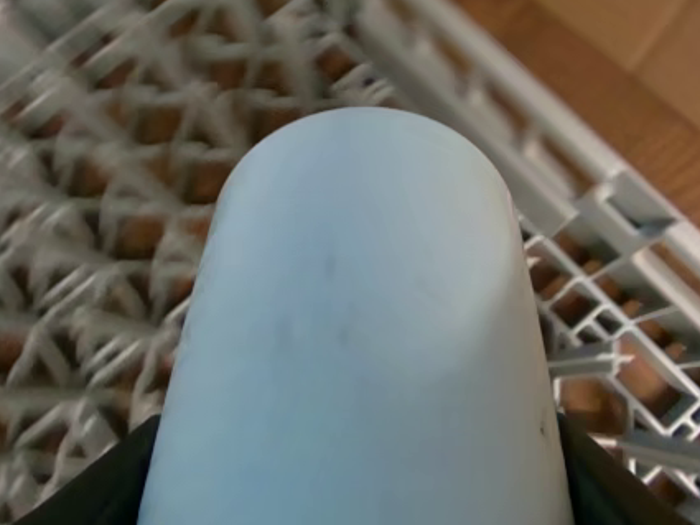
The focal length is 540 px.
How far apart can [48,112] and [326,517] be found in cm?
36.6

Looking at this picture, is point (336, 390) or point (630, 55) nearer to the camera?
point (336, 390)

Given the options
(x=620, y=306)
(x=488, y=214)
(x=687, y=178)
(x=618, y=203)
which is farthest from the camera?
(x=687, y=178)

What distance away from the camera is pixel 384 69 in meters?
0.312

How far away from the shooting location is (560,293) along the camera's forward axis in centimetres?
29.6

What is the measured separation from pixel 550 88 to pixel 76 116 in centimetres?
30.4

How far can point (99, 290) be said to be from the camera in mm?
309

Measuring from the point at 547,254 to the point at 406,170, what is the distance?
0.234 meters

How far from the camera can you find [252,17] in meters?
0.344

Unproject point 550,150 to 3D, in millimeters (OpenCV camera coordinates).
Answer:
(99, -55, 264)

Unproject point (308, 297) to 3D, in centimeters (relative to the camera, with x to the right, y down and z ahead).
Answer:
(-0.6, 0.5, 7.9)

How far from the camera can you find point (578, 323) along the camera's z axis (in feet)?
0.947

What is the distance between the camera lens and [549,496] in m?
0.075

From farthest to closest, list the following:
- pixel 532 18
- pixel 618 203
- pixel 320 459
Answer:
pixel 532 18 → pixel 618 203 → pixel 320 459

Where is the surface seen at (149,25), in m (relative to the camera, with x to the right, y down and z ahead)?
(-0.133, -0.157, 0.351)

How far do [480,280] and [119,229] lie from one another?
11.57 inches

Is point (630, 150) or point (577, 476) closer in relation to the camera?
point (577, 476)

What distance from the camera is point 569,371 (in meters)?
0.261

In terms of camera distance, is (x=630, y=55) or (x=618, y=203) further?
(x=630, y=55)

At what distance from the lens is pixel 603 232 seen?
0.247m

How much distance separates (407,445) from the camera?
68 mm

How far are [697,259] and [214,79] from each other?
0.286 m
